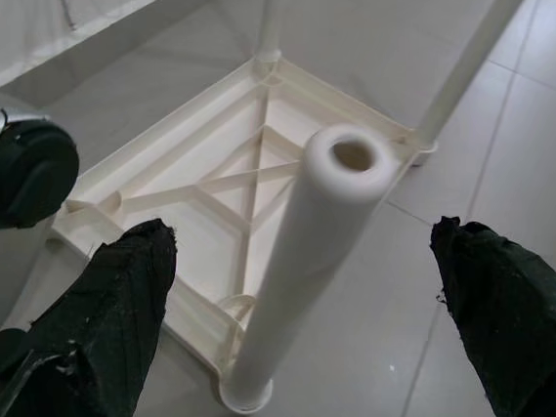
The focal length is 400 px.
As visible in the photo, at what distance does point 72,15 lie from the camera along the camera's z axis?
0.622 m

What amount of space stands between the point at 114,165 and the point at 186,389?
329 mm

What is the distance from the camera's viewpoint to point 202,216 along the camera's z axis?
562mm

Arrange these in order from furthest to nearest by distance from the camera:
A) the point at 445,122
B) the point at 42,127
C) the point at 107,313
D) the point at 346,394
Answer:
1. the point at 445,122
2. the point at 346,394
3. the point at 42,127
4. the point at 107,313

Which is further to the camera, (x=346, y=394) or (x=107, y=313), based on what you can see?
(x=346, y=394)

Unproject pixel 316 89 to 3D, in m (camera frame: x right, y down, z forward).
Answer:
(0.071, -0.225, 0.750)

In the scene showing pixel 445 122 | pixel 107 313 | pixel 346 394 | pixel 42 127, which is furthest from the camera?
pixel 445 122

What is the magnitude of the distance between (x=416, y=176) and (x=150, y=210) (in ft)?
1.434

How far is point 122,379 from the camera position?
7.2cm

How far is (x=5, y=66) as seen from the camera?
1.862 ft

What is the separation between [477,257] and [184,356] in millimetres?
431

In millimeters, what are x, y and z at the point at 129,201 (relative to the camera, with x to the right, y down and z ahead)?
(-207, -9, 551)

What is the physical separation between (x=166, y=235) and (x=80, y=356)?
4.2cm

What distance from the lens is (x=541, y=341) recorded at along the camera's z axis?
0.217 feet

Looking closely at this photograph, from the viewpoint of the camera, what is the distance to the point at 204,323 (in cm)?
47.6

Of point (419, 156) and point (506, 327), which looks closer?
point (506, 327)

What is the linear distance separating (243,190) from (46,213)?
0.318 m

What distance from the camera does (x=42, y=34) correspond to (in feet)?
1.945

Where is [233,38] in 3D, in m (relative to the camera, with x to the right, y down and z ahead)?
(-0.095, -0.354, 0.820)

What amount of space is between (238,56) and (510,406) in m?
0.803

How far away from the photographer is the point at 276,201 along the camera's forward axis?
59.6cm

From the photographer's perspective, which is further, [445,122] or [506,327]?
[445,122]

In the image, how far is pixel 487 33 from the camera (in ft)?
1.701
